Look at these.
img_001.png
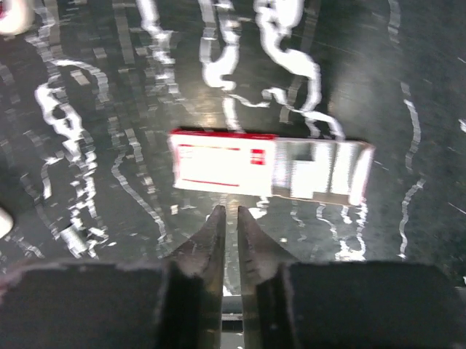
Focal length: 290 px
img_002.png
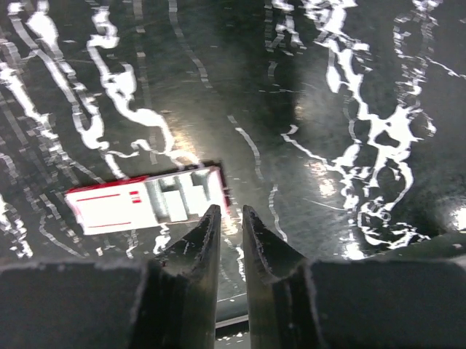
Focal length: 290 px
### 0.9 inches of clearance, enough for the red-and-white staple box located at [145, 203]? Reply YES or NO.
NO.

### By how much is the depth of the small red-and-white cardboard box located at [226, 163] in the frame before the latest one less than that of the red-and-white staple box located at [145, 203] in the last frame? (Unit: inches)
1.3 inches.

